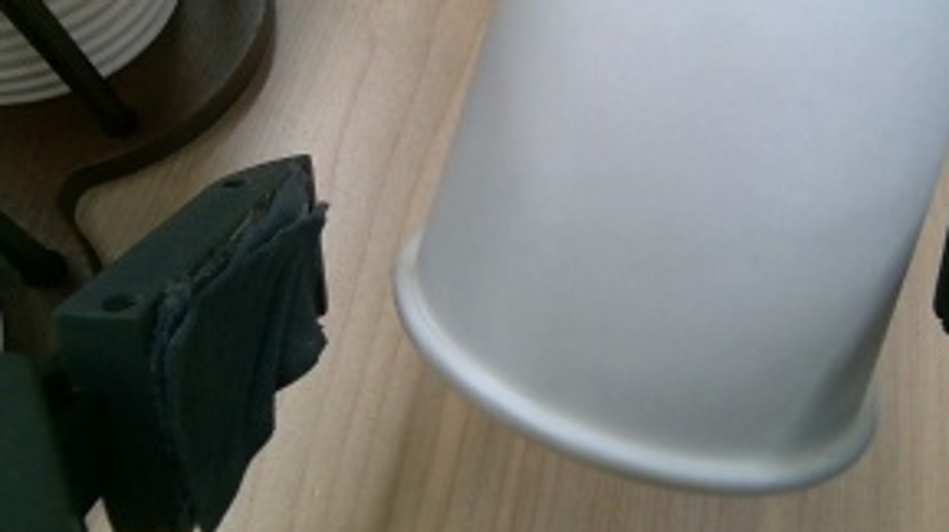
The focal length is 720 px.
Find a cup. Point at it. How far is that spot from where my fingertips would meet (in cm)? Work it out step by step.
Where the fingertips would meet: pixel (622, 193), depth ≈ 11.2 cm
Cup: pixel (733, 116), depth ≈ 6.2 cm
Forward = object depth − fingertip depth = 6.2 − 11.2 = -5.0 cm
Right of the fingertips ≈ 0.5 cm
Down from the fingertips ≈ -0.7 cm
Total distance = √(forward² + right² + down²) = √((-5.0)² + 0.5² + (-0.7)²) = 5.1 cm
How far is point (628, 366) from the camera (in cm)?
7.1
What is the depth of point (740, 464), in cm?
7.4
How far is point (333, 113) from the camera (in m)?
0.194
